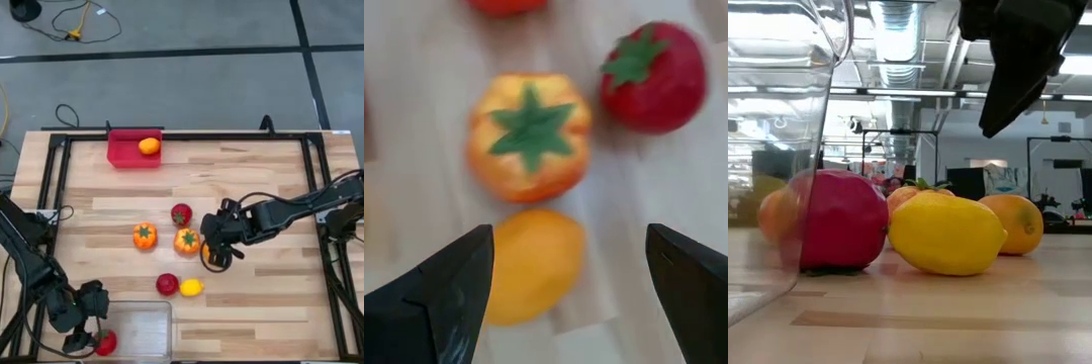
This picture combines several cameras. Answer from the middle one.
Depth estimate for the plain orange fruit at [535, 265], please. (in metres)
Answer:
around 0.180 meters
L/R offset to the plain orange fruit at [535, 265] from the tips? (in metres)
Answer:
0.014 meters left
